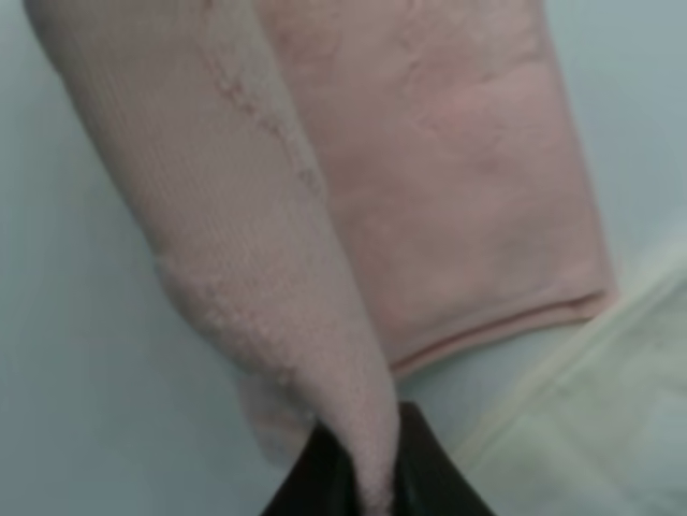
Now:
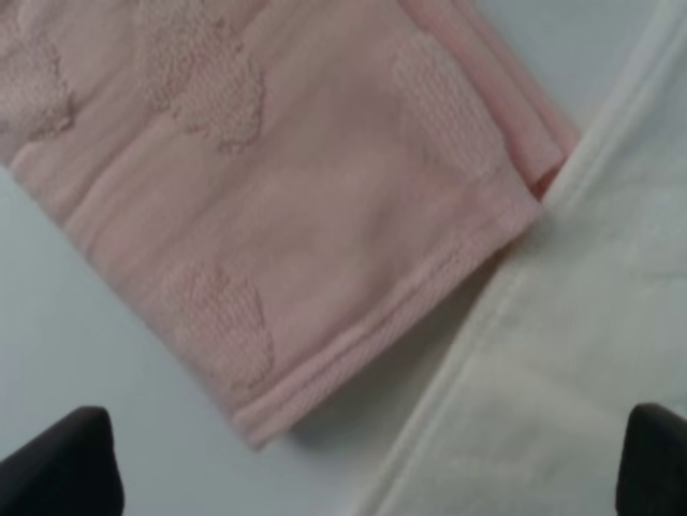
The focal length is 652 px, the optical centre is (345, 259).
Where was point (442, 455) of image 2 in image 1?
[477, 484]
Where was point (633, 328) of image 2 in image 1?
[661, 414]
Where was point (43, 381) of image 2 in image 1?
[123, 322]
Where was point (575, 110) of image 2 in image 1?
[666, 228]
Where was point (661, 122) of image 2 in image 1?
out of view
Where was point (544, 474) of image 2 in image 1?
out of view
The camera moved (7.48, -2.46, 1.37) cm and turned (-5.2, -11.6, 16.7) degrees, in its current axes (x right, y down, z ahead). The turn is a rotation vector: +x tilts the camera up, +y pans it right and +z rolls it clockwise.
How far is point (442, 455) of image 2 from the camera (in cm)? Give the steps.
Match in image 1: (477, 484)
Lens distortion: small
With the camera's turn undone = (477, 484) rotated by (5.2, 11.6, -16.7) degrees = (671, 365)
Parallax in x = 671 - 442 = 229 px
Pixels from centre = 671 - 345 = 326 px
Depth = (focal length · move right - pixels from centre · move ahead) / parallax = (652 · 7.48 - 326 · 1.37) / 229 = (4876.96 - 446.62) / 229 = 4430.34 / 229 = 19.3 cm
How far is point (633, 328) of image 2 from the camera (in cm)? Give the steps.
Match in image 1: (661, 414)
Lens distortion: small
With the camera's turn undone = (661, 414) rotated by (5.2, 11.6, -16.7) degrees = (866, 241)
Parallax in x = 866 - 633 = 233 px
Pixels from centre = 866 - 345 = 521 px
Depth = (focal length · move right - pixels from centre · move ahead) / parallax = (652 · 7.48 - 521 · 1.37) / 233 = (4876.96 - 713.77) / 233 = 4163.19 / 233 = 17.9 cm
